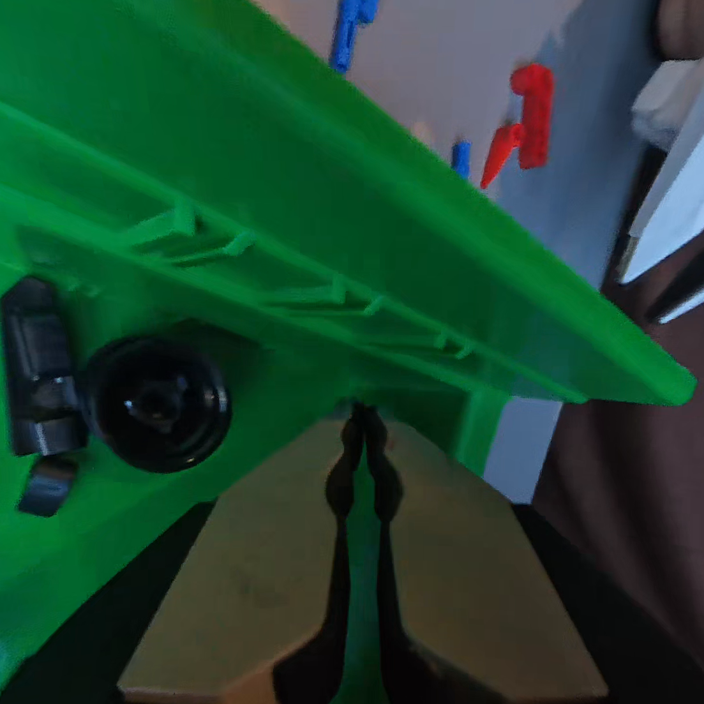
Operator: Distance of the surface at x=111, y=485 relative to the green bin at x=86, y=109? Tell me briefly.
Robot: I'd say 10.4 cm.
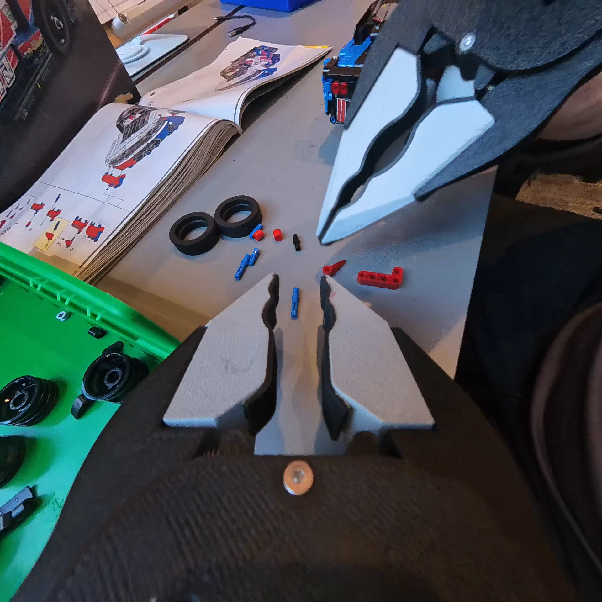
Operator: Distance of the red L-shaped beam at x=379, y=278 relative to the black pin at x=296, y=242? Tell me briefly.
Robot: I'd say 7.6 cm.
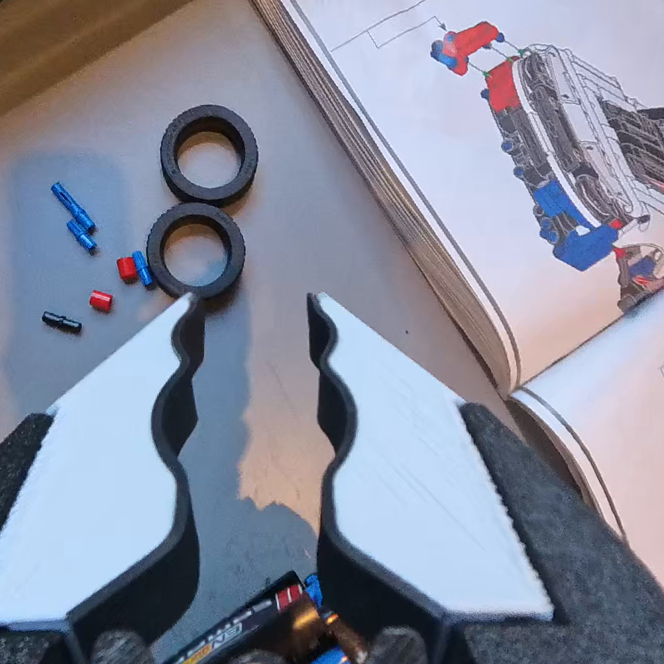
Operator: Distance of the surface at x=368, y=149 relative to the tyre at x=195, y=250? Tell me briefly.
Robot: I'd say 8.9 cm.
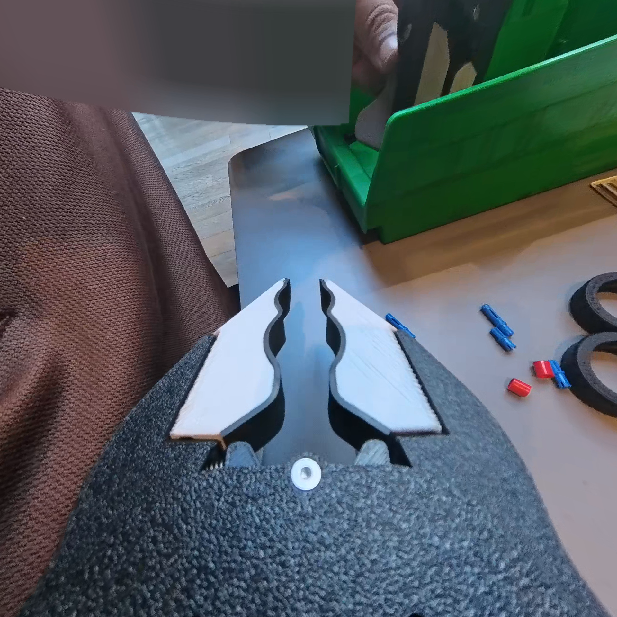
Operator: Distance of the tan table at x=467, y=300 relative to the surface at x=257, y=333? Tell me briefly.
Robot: I'd say 15.5 cm.
